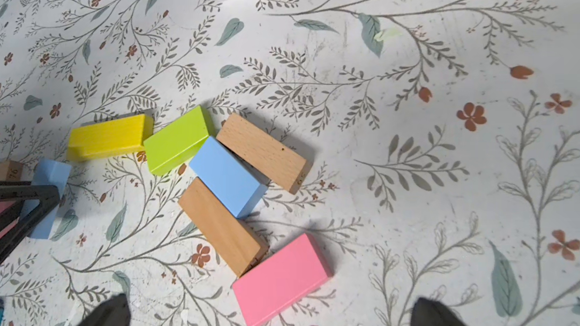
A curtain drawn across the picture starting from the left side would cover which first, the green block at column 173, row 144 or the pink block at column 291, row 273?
the green block
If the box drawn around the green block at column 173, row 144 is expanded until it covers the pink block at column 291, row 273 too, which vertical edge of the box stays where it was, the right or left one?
left
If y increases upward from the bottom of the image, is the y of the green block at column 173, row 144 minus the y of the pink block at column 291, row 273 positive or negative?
positive
